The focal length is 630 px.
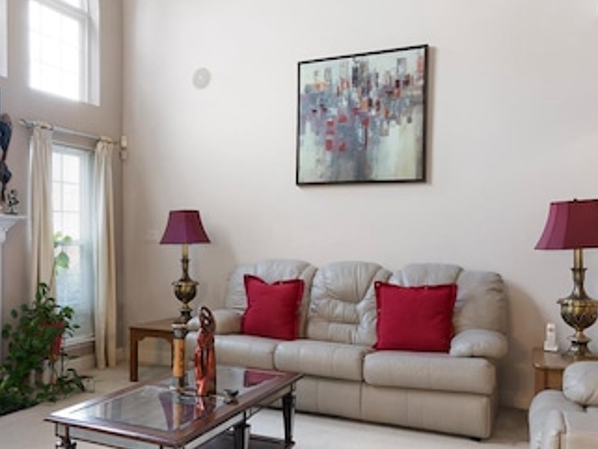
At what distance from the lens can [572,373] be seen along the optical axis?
2.80 meters

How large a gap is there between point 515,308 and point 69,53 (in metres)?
4.07

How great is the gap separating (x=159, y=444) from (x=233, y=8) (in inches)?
163

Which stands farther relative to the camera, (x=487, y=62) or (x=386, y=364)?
(x=487, y=62)

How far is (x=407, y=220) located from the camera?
4.84 meters

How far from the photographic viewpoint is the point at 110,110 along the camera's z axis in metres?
5.60

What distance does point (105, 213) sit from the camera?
5.29 metres

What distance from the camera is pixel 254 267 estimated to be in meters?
5.05

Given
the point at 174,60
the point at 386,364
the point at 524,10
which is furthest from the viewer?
the point at 174,60

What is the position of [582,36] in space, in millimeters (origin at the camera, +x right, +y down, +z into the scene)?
(1799, -1217, 4494)

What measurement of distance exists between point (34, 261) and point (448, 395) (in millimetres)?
3035

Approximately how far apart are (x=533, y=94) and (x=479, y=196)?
0.76 m

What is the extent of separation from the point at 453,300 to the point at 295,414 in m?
1.27

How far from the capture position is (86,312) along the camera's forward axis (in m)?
5.27

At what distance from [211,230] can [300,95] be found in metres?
1.34

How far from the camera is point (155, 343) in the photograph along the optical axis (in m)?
5.49

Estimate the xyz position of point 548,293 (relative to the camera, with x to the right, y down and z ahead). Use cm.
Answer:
(162, 46, 452)

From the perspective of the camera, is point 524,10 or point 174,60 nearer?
point 524,10

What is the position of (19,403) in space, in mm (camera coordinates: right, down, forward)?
(-1894, 1216, 4040)

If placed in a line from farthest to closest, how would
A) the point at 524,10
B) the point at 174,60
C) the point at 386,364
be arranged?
the point at 174,60, the point at 524,10, the point at 386,364

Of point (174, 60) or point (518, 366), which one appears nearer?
point (518, 366)

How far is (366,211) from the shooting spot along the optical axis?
4.94m

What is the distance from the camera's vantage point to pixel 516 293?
15.0ft
